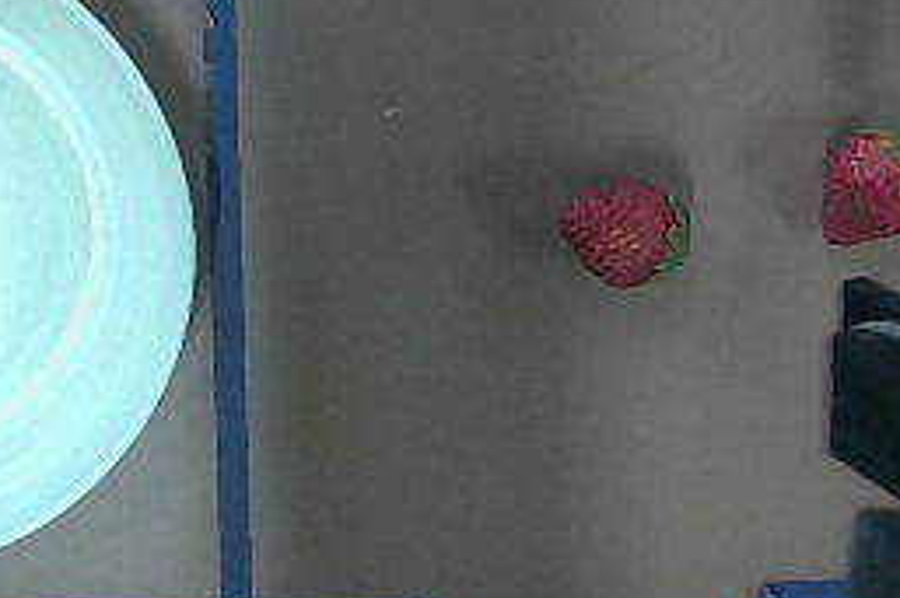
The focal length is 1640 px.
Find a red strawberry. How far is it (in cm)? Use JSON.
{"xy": [621, 229], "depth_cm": 46.2}
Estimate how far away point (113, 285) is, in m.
0.483
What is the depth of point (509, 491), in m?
0.510
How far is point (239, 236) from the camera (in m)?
0.491
